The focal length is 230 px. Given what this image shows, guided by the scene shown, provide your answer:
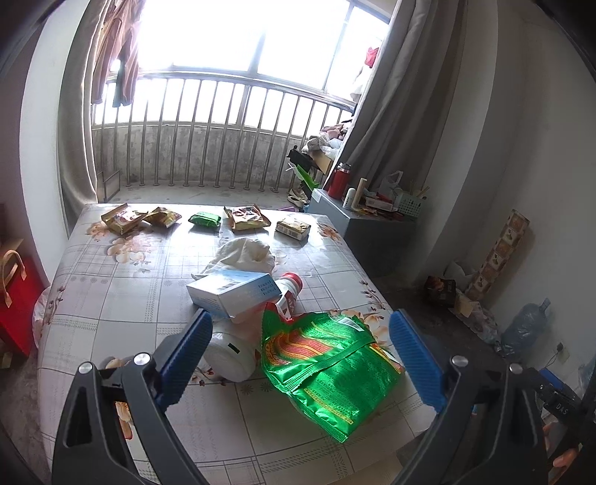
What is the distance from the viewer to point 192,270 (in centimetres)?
38.3

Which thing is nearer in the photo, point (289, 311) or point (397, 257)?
point (289, 311)

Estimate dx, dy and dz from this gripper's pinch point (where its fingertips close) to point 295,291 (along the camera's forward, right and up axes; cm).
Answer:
(21.8, -0.3, -2.7)

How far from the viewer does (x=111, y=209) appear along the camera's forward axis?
472mm

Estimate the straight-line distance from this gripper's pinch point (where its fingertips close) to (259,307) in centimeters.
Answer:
12.2

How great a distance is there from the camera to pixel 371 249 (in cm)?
116.8

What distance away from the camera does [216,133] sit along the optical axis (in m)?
1.764

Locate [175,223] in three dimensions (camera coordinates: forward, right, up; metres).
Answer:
(0.493, -0.294, 0.066)

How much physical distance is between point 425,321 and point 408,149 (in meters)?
1.046

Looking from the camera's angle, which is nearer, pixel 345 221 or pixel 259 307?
pixel 259 307

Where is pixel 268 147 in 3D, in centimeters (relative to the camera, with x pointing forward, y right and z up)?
(199.9, -28.4, 97.3)

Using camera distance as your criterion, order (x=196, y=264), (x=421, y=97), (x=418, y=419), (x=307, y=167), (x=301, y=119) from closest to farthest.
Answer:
1. (x=418, y=419)
2. (x=196, y=264)
3. (x=421, y=97)
4. (x=307, y=167)
5. (x=301, y=119)

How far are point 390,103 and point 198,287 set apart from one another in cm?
127.0

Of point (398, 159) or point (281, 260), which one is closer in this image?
point (281, 260)

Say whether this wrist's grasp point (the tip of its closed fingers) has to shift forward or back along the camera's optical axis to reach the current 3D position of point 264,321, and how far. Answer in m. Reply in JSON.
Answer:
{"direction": "forward", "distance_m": 0.095}

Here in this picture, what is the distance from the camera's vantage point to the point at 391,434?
0.209 m

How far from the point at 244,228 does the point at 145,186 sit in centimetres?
183.2

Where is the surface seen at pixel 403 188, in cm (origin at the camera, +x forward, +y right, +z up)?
(122.2, 62.0, 36.8)

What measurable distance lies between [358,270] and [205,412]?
1.376ft

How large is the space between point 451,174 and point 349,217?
0.767 m

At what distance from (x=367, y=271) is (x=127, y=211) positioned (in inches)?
46.94

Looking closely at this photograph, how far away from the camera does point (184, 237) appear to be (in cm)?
45.8

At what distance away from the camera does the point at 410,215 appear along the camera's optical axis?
1247 mm

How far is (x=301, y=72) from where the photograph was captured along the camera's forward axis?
1.766 metres

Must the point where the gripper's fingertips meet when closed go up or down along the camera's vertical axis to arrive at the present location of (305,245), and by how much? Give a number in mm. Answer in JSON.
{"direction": "up", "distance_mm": 47}

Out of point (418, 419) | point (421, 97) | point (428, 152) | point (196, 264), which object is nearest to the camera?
point (418, 419)

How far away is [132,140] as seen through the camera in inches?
57.92
